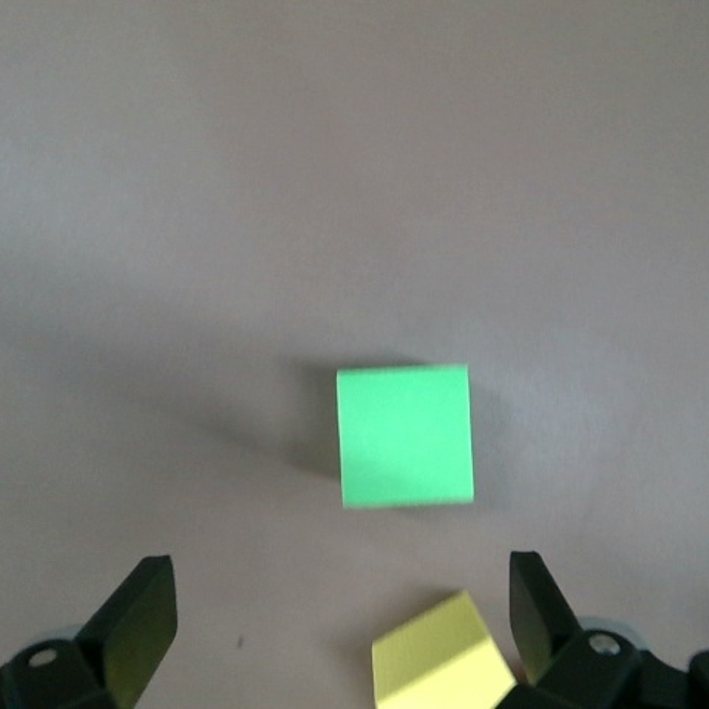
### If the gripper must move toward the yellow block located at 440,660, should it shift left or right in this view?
right

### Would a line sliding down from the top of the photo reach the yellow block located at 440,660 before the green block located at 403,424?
no

